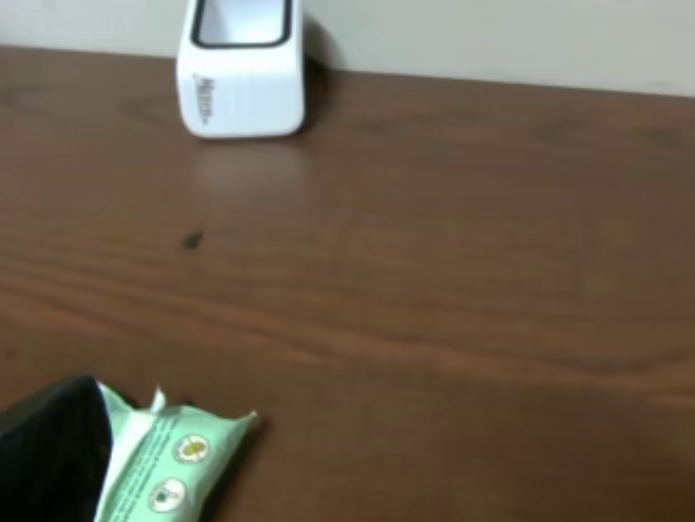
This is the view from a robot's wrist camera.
Relative to the claw's center line in the wrist camera, how far up or down is the mint-green packet at (179, 443)? I need it in meters. No need to be exact. Number only. Positive means up.
=> -0.12
I'm aiming for the mint-green packet at (179, 443): left or right from here?
=> left
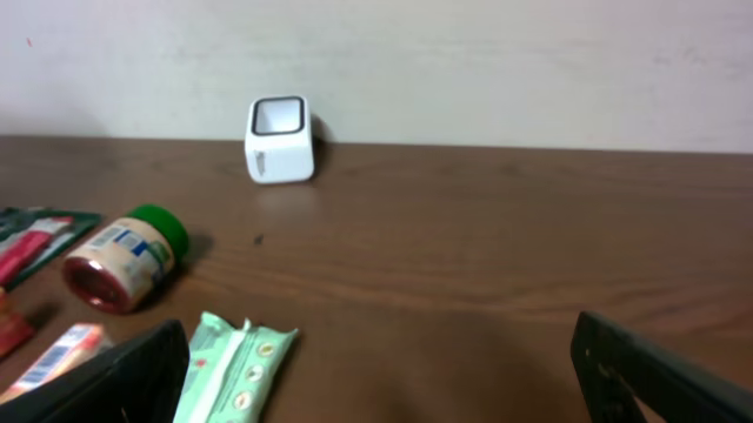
Relative to the claw's center line in the wrist camera, how far up or down is the green packet at (237, 354)? I need it in meters. No need to be exact. Number only. Positive means up.
=> -0.13
I'm aiming for the green packet at (237, 354): left or right from here?
=> left
